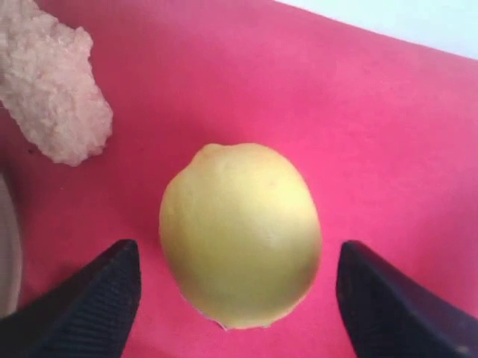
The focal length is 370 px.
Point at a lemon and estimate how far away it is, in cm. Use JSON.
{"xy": [239, 224], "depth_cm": 10.8}
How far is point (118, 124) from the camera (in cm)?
15.9
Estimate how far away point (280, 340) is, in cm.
15.9
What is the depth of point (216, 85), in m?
0.154
